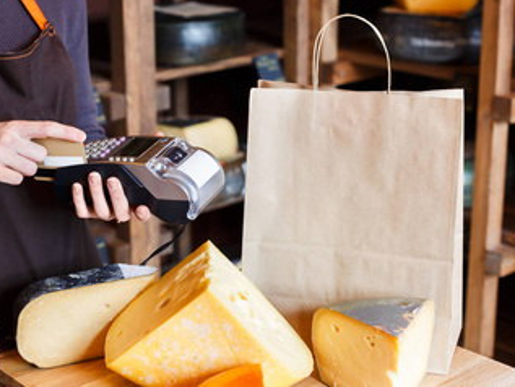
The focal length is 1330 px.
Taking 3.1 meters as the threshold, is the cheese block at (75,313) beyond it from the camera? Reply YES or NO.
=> NO
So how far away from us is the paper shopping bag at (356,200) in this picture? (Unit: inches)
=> It's about 68.6 inches away.
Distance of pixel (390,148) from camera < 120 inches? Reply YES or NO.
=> YES
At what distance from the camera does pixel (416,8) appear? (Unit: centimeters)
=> Roughly 313.4 centimeters.
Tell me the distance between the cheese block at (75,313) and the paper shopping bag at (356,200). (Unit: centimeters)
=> I'd say 40.0 centimeters.
